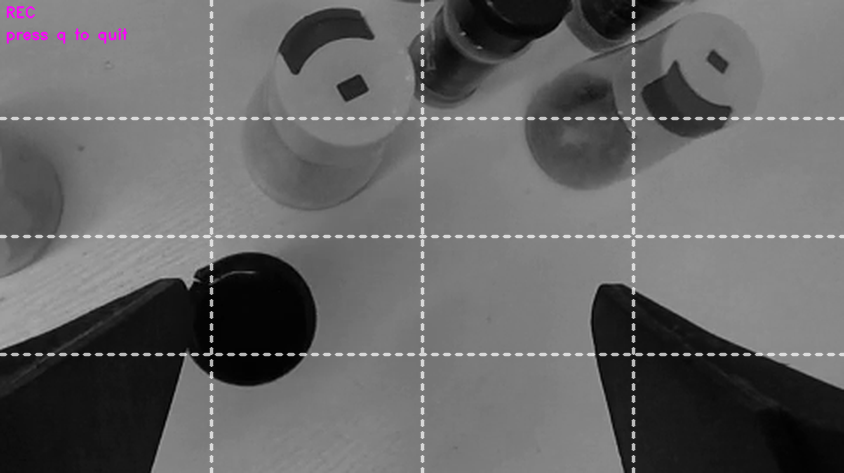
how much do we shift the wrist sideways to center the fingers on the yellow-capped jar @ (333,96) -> Estimate: 2.1 centimetres left.
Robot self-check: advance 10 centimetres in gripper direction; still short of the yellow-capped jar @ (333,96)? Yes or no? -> No.
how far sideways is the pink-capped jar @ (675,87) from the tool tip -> Close to 10.2 centimetres right.
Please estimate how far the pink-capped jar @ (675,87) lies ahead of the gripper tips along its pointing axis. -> Roughly 11.7 centimetres ahead of the tips.
